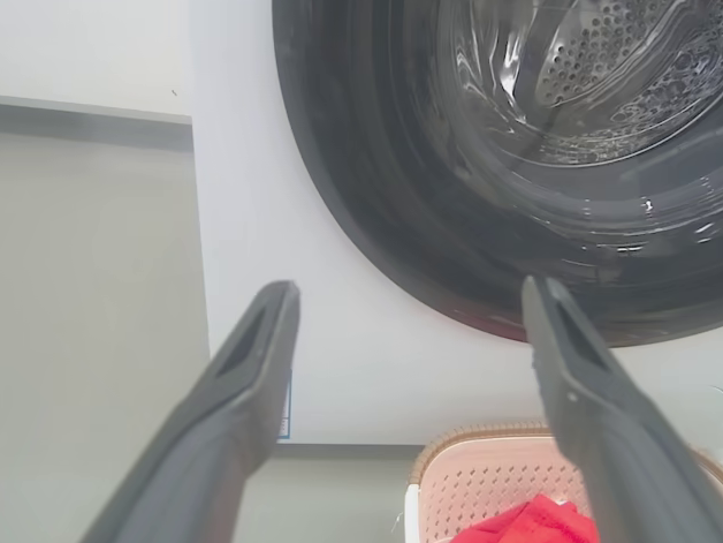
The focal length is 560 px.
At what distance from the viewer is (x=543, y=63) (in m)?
0.384

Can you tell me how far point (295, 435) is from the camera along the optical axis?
0.601 metres

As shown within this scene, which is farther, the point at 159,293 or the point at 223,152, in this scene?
the point at 159,293

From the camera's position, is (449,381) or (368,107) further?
(449,381)

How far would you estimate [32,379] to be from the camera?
0.700 metres

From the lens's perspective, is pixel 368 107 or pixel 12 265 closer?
pixel 368 107

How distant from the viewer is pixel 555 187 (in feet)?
1.367

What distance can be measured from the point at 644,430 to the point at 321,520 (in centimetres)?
55.9

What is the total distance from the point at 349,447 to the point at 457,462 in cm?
16.4

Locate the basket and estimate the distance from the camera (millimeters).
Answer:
(480,485), 532 millimeters

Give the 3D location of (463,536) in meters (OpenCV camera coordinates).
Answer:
(0.097, 0.250, 0.531)

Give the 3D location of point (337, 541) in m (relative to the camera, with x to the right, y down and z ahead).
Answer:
(-0.021, 0.262, 0.560)

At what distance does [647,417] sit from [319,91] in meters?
0.307

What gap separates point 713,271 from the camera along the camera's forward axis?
376mm

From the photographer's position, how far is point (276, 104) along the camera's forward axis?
375mm

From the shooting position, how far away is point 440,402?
0.565 m

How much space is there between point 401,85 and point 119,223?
730mm

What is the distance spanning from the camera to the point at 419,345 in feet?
1.676
